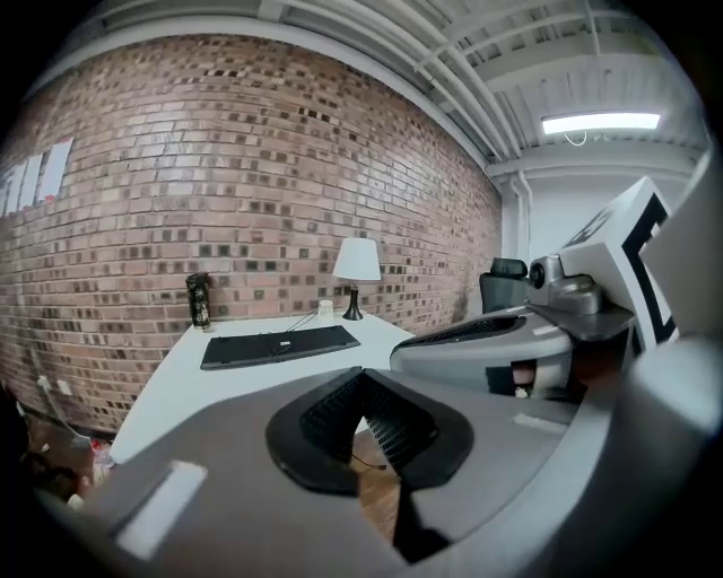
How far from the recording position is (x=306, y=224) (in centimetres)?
72.3

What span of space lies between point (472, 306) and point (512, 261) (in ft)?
2.56

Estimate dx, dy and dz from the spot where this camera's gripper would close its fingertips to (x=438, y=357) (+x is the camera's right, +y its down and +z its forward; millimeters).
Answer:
(32, -17, -31)

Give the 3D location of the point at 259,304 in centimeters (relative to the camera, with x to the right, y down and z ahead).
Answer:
(-42.9, 7.9, 66.1)

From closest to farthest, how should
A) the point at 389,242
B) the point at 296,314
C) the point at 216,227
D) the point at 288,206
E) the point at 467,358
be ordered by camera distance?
the point at 467,358 → the point at 216,227 → the point at 288,206 → the point at 296,314 → the point at 389,242

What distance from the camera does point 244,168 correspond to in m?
0.54

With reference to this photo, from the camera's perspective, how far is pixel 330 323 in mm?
698

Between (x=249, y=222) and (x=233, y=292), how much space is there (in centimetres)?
29.1

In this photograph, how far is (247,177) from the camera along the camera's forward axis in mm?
554

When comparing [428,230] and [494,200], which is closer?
[428,230]

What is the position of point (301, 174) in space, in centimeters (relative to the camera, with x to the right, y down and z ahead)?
(-26.7, -50.5, 66.9)

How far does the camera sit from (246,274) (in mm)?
621

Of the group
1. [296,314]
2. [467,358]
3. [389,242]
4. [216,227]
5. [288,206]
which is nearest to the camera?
[467,358]

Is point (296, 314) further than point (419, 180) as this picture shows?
No

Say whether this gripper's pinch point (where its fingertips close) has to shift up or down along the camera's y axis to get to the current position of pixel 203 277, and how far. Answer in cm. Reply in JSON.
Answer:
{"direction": "up", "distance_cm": 8.4}

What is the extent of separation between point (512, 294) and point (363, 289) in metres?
1.32

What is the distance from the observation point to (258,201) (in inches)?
23.49

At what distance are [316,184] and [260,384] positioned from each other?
798 millimetres

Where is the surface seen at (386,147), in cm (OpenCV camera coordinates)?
(16.7, -87.0, 89.0)

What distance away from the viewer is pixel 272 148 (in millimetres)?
577

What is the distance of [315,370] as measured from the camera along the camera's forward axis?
376 mm

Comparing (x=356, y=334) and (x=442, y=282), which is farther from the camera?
(x=442, y=282)

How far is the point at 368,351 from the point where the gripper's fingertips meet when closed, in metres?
0.41

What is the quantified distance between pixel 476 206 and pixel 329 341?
84.05 inches

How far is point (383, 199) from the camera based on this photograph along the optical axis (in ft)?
3.05

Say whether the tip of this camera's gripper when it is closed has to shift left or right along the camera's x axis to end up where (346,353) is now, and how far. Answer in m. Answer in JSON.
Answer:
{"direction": "left", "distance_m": 0.048}

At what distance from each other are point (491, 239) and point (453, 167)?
1307mm
